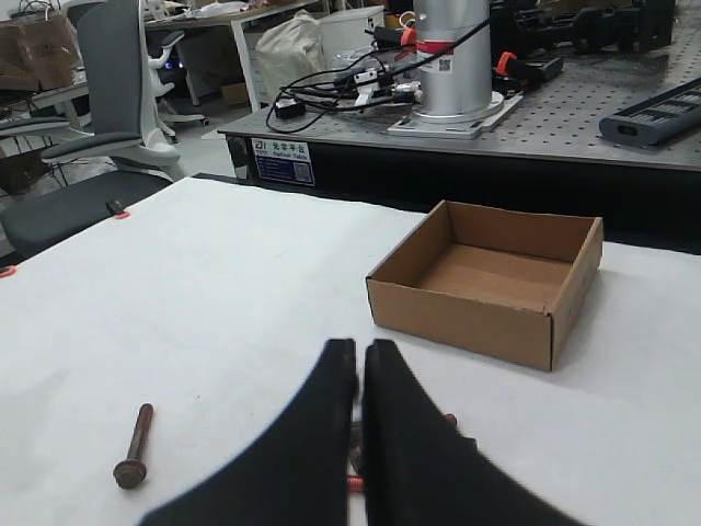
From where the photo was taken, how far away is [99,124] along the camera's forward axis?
58.75 inches

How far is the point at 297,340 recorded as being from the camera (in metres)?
0.457

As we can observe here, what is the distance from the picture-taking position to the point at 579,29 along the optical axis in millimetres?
909

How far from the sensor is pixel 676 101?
58.6 centimetres

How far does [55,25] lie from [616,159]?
157.4 cm

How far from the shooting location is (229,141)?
0.811 m

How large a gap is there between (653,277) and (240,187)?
0.552 metres

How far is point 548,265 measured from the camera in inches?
19.17

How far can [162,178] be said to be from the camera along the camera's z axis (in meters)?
1.503

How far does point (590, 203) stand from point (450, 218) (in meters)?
0.186

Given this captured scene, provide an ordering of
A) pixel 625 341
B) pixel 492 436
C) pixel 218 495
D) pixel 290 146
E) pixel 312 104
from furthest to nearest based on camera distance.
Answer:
pixel 312 104, pixel 290 146, pixel 625 341, pixel 492 436, pixel 218 495

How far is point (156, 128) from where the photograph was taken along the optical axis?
4.906 feet

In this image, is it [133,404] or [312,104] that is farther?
[312,104]

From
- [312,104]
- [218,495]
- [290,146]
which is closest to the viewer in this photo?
[218,495]

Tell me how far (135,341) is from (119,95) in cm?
110.2

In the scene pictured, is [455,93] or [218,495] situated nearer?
[218,495]

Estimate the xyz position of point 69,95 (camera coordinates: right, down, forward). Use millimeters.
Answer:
(-849, -422, 1602)

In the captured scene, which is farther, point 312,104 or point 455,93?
point 312,104

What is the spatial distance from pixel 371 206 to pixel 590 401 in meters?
0.367

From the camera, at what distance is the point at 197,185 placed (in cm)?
83.4

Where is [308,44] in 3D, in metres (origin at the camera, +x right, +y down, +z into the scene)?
(-0.237, -0.944, 2.623)

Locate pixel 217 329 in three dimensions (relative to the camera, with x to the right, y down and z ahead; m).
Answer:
(-0.127, 0.082, 0.491)

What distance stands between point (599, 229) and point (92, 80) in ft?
4.755
